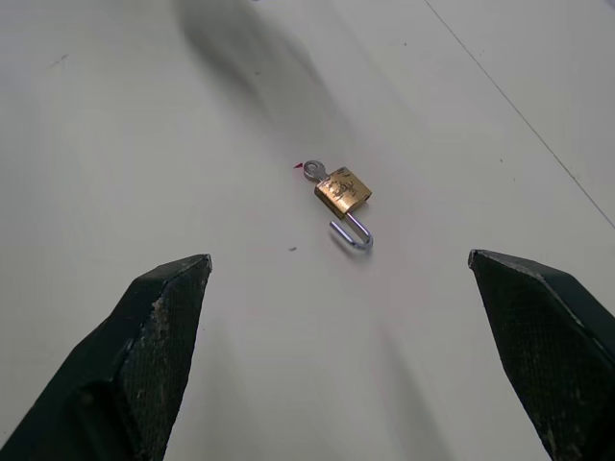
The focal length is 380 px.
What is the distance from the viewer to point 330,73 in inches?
10.81

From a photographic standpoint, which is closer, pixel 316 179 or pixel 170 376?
pixel 170 376

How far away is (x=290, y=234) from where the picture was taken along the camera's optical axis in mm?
193

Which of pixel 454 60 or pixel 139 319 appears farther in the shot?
pixel 454 60

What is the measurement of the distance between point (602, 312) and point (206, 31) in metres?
0.279

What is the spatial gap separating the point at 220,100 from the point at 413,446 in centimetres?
20.8

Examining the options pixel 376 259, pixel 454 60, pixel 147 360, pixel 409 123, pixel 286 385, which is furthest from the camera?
pixel 454 60

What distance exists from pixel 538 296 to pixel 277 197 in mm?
146

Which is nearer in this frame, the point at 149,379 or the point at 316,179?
the point at 149,379

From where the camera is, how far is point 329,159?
0.748ft

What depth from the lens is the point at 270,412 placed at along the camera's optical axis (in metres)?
0.133

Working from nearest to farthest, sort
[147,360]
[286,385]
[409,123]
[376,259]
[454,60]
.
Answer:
[147,360]
[286,385]
[376,259]
[409,123]
[454,60]

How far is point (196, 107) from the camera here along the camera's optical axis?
22.2cm

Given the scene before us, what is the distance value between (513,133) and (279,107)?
189 millimetres

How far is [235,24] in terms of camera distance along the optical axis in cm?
27.6

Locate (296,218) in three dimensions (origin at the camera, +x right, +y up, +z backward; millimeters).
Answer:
(-3, 6, -199)

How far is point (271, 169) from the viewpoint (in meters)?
0.212

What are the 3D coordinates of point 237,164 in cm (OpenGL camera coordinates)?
(-3.5, 3.6, -20.7)

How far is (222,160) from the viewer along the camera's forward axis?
20.6 cm

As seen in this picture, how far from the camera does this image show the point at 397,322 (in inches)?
7.17

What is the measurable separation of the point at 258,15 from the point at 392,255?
0.214m

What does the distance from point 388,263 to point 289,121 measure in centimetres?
10.8

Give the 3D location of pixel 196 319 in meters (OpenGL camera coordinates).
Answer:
(-0.026, -0.022, -0.092)
